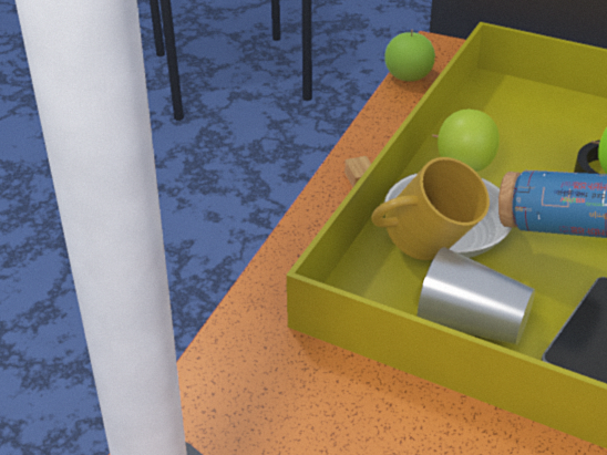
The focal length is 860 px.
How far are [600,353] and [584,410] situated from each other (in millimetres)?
104

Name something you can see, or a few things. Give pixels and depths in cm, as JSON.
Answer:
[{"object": "cup", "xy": [474, 299], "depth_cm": 83.0}, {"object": "jar", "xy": [565, 203], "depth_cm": 87.7}, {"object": "phone", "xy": [605, 331], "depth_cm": 87.4}, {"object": "mug", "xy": [422, 220], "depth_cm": 85.5}]

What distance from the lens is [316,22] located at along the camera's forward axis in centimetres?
288.3

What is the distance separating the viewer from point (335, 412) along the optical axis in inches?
32.08

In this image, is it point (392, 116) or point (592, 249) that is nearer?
point (592, 249)

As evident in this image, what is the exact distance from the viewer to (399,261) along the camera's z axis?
3.174 ft

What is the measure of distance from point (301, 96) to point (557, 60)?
1.362 meters

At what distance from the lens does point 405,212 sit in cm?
87.1

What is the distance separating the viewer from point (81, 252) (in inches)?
16.75

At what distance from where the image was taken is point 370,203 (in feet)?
3.312

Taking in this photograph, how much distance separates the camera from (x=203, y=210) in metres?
2.128

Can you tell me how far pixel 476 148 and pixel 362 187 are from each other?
141 mm

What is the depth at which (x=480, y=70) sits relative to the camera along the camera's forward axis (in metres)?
1.287

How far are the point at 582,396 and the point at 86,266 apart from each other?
49.8cm

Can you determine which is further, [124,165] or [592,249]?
[592,249]

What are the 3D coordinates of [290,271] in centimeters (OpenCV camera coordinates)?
(-1.3, 4.4, 85.2)

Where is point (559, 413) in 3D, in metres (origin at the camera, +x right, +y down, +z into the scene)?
(0.232, 0.168, 0.783)

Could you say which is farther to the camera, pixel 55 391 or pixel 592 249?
pixel 55 391
